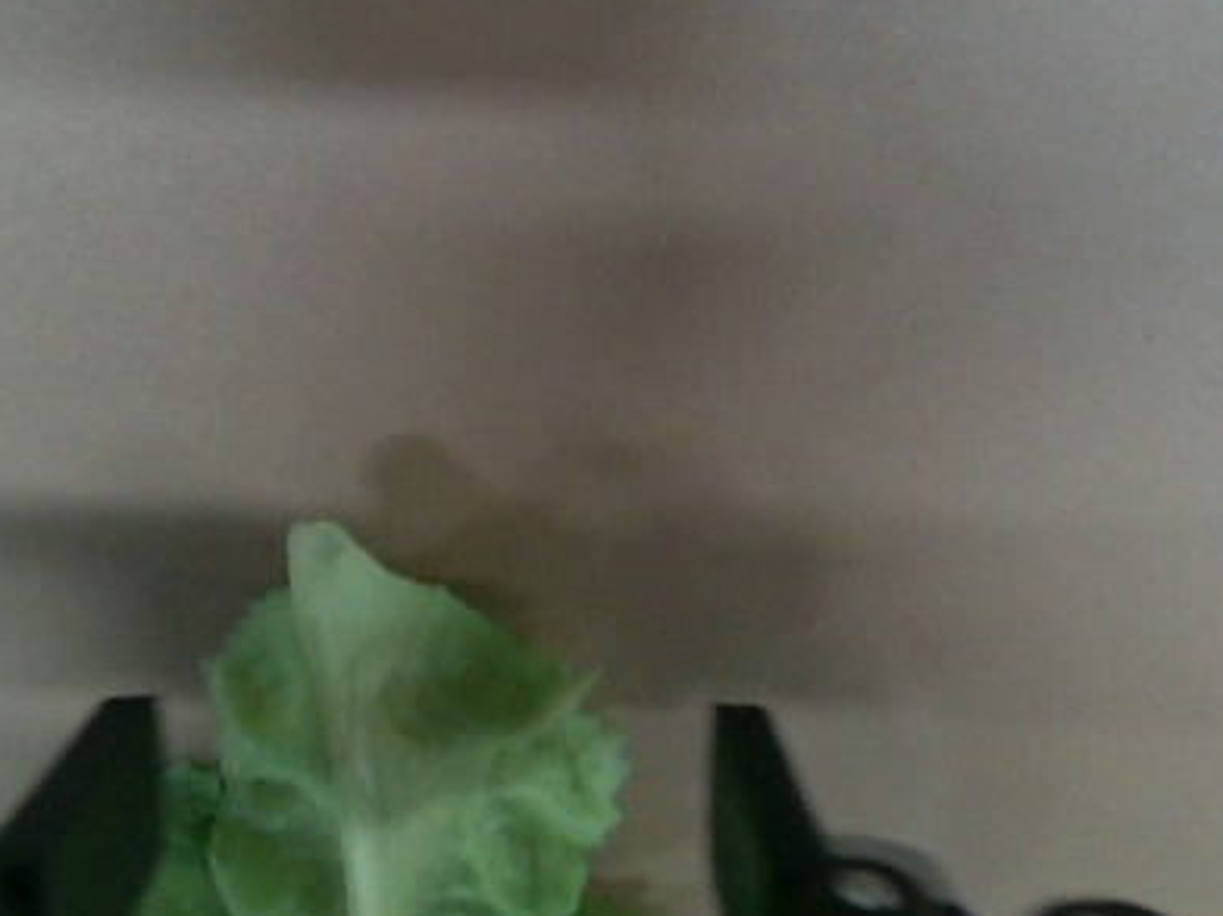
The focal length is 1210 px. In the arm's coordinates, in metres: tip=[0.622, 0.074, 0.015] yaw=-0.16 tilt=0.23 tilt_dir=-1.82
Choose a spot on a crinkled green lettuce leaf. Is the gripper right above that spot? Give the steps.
Crinkled green lettuce leaf: at (405, 861)
Spot straight below the gripper: (443, 755)
Offset right in the picture: about -0.005 m
Offset up in the picture: about -0.017 m
Picture right, in the arm's axes = (cos(yaw), sin(yaw)) = (cos(-0.16), sin(-0.16)) = (0.987, -0.159)
Picture up, in the arm's axes = (-sin(yaw), cos(yaw)) = (0.159, 0.987)
Move = offset right * picture right + offset up * picture up = -0.005 * (0.987, -0.159) + (-0.017) * (0.159, 0.987) = (-0.008, -0.016) m
Target = tip + move = (0.622, 0.074) + (-0.008, -0.016) = (0.614, 0.058) m
Length of the move = sqrt((-0.008)^2 + (-0.016)^2) = 0.018 m
Lined up (within 0.02 m)? 0.018 < 0.02, so yes
